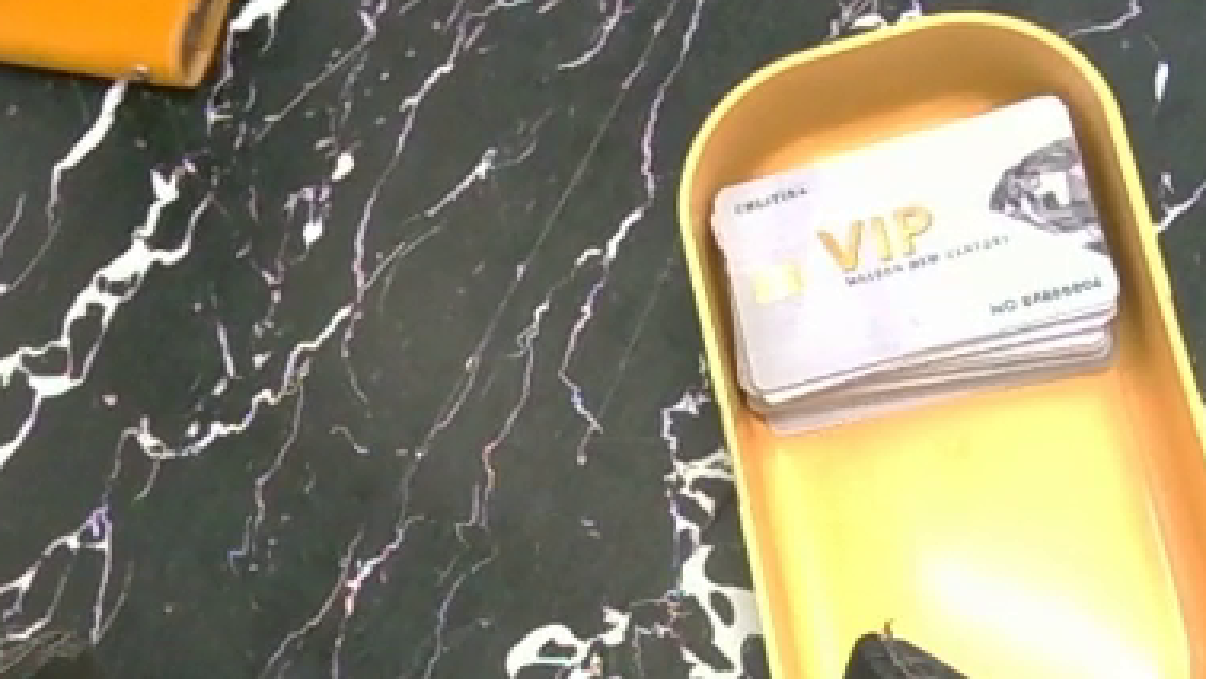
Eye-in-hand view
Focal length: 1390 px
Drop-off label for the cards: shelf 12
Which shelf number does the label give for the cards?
The label says the cards go on shelf 12.
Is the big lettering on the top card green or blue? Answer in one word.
Gold
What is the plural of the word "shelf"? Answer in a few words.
The plural is "shelves".
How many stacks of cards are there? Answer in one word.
One
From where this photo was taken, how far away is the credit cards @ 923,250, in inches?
13.0 inches.
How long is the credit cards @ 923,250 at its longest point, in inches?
3.4 inches.
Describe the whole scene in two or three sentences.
A yellow tray with a rounded end sits on a black surface with white marble-like veins, and it holds a stack of mostly white cards. Part of an orange object shows in the top left corner, and dark gripper tips show at the bottom edge.
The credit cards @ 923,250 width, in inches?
2.4 inches.
